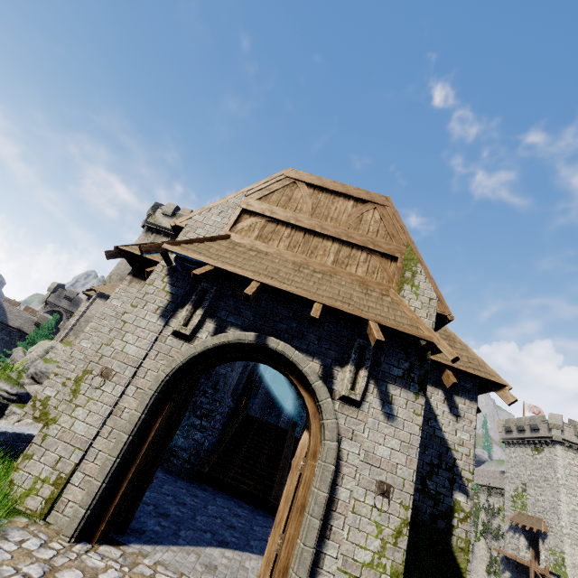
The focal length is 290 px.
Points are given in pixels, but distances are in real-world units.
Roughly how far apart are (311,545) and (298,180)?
8066 millimetres

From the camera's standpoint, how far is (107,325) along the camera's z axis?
911cm

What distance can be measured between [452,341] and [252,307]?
7225 millimetres

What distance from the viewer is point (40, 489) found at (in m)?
4.62

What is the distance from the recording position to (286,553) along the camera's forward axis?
4480 millimetres

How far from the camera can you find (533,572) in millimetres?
32875

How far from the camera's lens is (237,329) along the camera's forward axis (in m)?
6.13

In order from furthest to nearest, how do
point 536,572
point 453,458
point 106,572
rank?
1. point 536,572
2. point 453,458
3. point 106,572

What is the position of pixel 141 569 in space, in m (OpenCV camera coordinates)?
(-2.20, 4.18, 4.31)

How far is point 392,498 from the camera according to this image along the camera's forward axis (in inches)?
189

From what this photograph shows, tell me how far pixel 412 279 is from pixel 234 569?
6.96 m

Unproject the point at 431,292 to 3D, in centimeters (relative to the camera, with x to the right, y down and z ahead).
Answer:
(333, 7, 676)

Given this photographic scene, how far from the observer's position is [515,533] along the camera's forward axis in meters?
38.8

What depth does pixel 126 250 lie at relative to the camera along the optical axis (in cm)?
980

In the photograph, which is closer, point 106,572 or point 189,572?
point 106,572

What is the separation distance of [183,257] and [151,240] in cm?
3401

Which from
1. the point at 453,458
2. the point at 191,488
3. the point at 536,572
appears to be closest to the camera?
the point at 453,458

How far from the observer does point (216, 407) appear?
1278 cm

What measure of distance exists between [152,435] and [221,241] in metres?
4.24

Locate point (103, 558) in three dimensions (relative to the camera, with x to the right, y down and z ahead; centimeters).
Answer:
(-269, 391, 419)

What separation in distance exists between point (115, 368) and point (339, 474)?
15.0ft

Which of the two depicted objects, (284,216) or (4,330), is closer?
(284,216)

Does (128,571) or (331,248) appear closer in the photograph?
(128,571)
